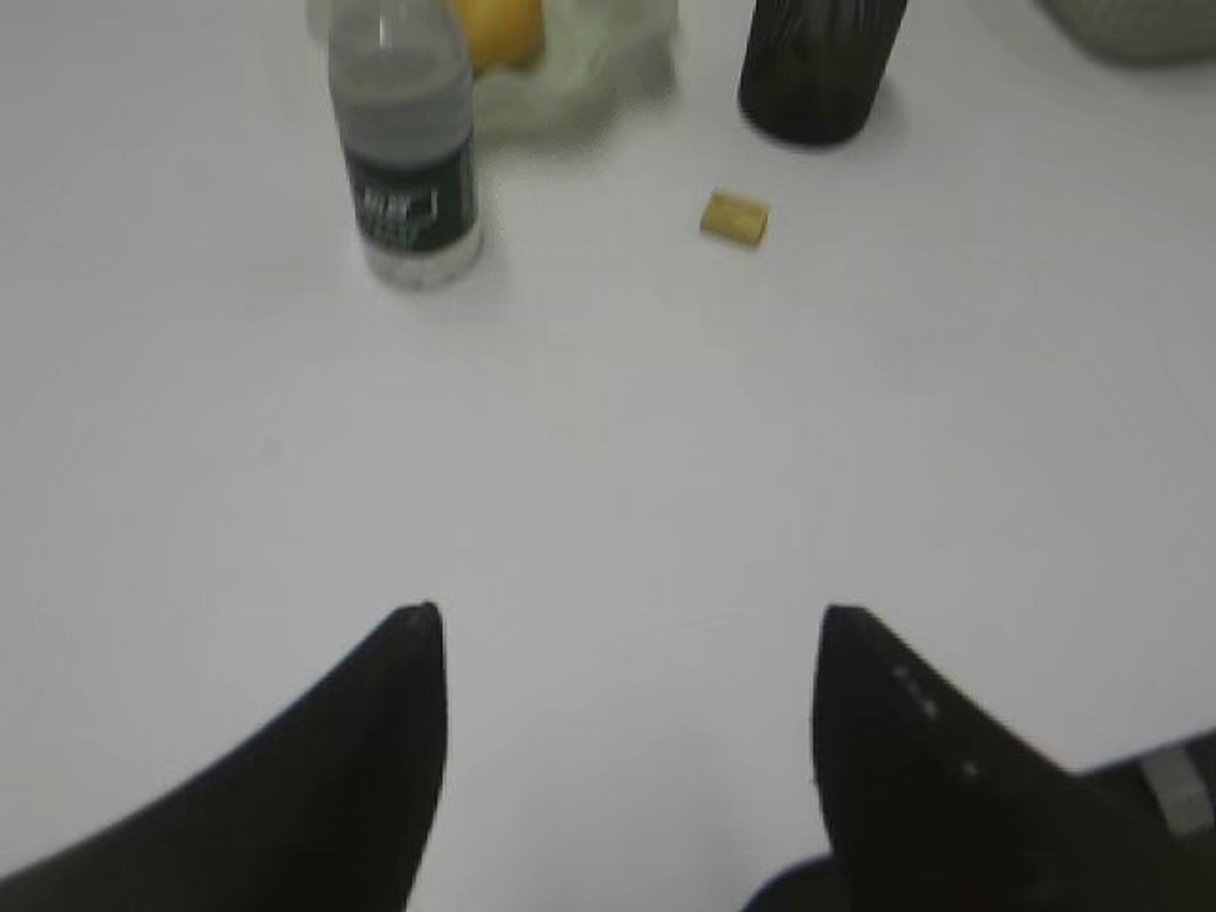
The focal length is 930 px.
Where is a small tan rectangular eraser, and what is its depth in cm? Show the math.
Position in the image: (732, 217)
Edge pixels: (705, 209), (765, 227)
Span in the image = √((765 - 705)² + (227 - 209)²) = 63 px
Physical span ≈ 3.2 cm
Depth = focal length · physical span / span in the image = 930 · 3.2 / 63 = 47.2 cm
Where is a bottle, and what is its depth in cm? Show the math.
Position in the image: (399, 52)
Edge pixels: (342, 146), (471, 139)
Span in the image = √((471 - 342)² + (146 - 139)²) = 129 px
Physical span ≈ 5.5 cm
Depth = focal length · physical span / span in the image = 930 · 5.5 / 129 = 39.7 cm
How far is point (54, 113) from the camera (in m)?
0.514
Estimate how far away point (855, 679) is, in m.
0.101
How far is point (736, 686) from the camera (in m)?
0.359
